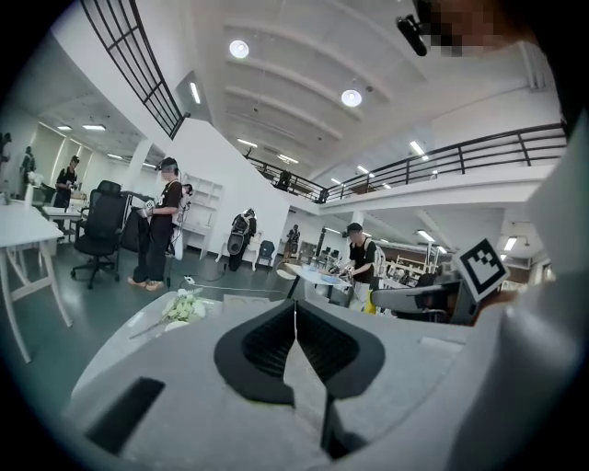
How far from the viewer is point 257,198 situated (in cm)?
376.8

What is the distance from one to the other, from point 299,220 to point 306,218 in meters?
0.355

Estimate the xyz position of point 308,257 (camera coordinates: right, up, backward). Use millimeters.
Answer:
(733, -1338, -7019)

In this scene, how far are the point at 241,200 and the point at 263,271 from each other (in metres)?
2.029

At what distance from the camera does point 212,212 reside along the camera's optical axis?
331.6 centimetres

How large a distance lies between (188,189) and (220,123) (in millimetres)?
5161

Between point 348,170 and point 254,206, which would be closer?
point 254,206

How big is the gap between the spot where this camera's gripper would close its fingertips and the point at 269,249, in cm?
380.4

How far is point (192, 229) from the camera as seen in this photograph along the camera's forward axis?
9.229 feet

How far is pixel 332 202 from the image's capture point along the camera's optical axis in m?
5.032

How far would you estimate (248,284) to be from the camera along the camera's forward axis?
8.262ft

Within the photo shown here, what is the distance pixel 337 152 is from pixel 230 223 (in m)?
5.797

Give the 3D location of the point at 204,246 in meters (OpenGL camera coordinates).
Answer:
(-2.188, -0.366, -3.035)

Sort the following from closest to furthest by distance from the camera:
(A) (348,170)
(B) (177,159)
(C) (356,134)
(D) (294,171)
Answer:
(B) (177,159) < (C) (356,134) < (A) (348,170) < (D) (294,171)

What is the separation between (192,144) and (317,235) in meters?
6.313

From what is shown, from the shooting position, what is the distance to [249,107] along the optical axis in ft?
15.784

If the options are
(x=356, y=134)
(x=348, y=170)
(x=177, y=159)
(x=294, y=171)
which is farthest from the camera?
(x=294, y=171)

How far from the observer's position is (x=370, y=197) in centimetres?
338.6

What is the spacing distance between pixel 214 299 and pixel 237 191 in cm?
278.8

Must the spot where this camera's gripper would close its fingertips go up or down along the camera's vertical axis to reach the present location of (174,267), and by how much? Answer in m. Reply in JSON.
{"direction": "down", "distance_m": 0.611}

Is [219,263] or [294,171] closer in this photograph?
[219,263]

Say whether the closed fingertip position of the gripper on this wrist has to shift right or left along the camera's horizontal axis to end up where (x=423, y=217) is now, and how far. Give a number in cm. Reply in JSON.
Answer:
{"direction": "right", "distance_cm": 325.1}

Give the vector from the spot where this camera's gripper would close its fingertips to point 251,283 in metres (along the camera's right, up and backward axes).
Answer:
(-0.862, -1.001, -2.496)

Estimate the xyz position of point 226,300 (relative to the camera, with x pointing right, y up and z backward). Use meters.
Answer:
(-0.310, -0.319, -0.562)

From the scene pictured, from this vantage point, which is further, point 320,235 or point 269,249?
point 320,235

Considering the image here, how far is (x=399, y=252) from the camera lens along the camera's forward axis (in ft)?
18.853

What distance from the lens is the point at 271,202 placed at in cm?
394.1
